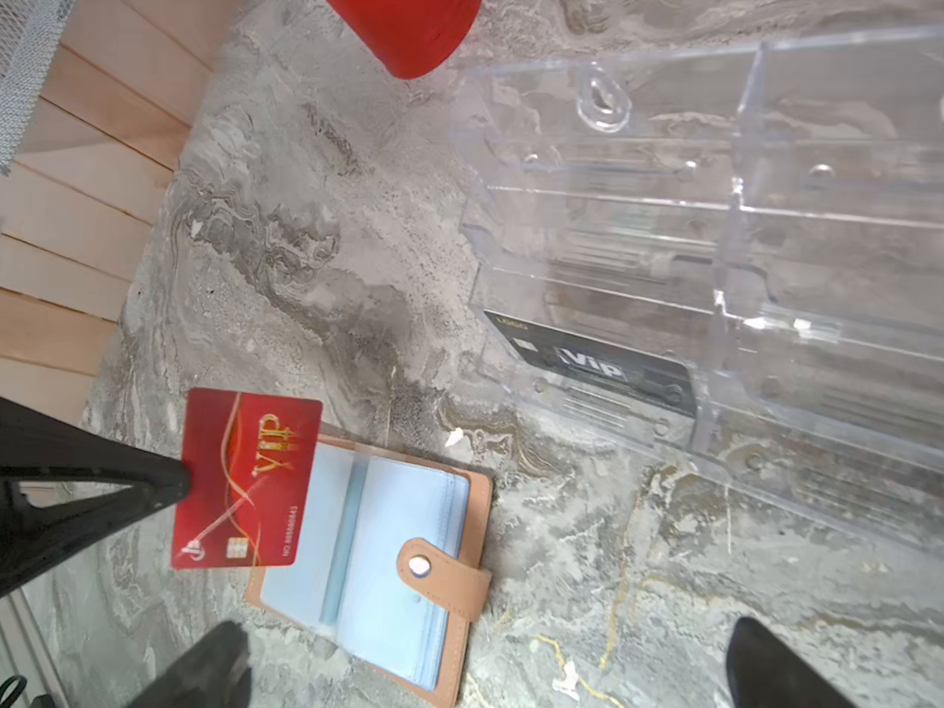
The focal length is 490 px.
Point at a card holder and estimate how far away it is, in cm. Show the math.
Location: (369, 568)
Endpoints: (347, 650), (439, 464)
Apparent span = √((439 − 347)² + (650 − 464)²) = 208 px
True span ≈ 10.5 cm
Depth = focal length × true span / apparent span = 490 × 10.5 / 208 = 24.7 cm
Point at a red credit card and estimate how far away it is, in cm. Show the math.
Location: (251, 437)
Endpoints: (238, 566), (255, 393)
Apparent span = √((255 − 238)² + (566 − 393)²) = 174 px
True span ≈ 7.0 cm
Depth = focal length × true span / apparent span = 490 × 7.0 / 174 = 19.7 cm
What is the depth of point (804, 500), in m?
0.183
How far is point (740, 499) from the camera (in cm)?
19.4
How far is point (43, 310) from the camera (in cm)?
52.8
